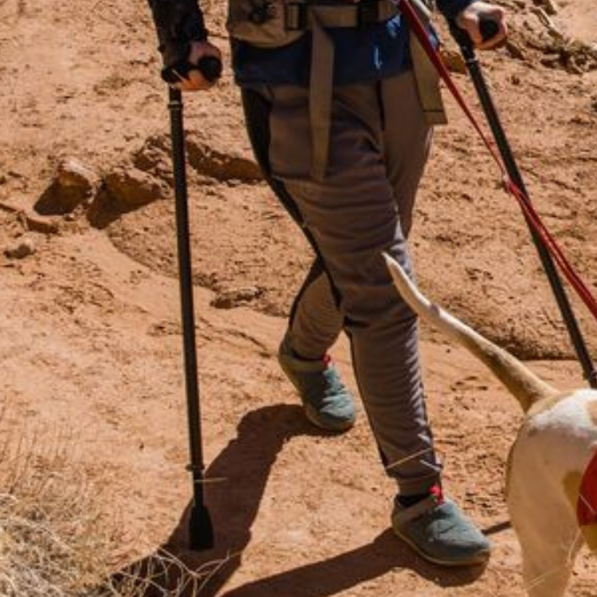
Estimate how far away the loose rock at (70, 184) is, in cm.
746.1
